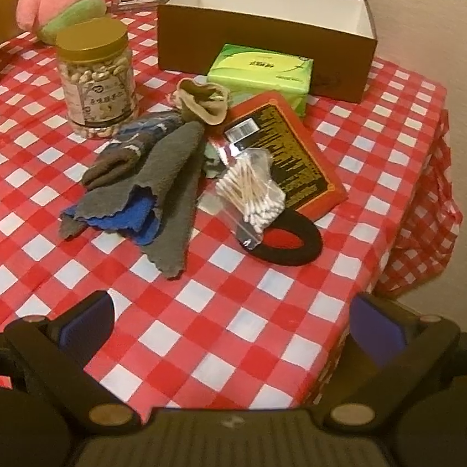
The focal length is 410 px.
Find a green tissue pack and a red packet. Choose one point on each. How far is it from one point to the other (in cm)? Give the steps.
Green tissue pack: pixel (244, 69), depth: about 51.8 cm
Red packet: pixel (265, 122), depth: about 47.9 cm
Difference in the image plane: about 8.1 cm
Depth difference = 51.8 - 47.9 = 3.9 cm
Total distance = sqrt(difference in the image plane^2 + depth difference^2) = sqrt(8.1^2 + 3.9^2) = 9.0 cm
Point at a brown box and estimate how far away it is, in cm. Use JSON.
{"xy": [287, 29], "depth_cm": 57.0}
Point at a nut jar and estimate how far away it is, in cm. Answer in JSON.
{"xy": [93, 49], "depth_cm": 44.1}
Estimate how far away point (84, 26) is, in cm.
47.8
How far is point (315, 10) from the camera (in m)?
0.764
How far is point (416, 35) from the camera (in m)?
0.705
